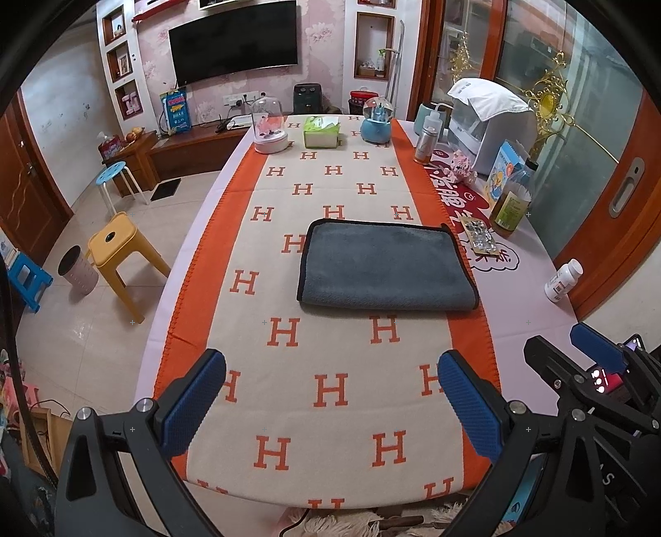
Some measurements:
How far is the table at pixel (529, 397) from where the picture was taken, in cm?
29.1
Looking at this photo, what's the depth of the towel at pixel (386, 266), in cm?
41.9
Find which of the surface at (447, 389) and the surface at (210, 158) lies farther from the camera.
surface at (210, 158)
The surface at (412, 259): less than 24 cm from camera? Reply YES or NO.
NO
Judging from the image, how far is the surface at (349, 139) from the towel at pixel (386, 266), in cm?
53.4
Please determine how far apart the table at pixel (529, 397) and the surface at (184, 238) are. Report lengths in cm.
184.5
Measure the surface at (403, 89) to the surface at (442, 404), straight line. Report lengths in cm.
206.1
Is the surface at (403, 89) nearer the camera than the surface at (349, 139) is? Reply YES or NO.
NO
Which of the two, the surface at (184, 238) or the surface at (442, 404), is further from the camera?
surface at (184, 238)
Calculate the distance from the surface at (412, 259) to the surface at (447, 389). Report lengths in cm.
35.4
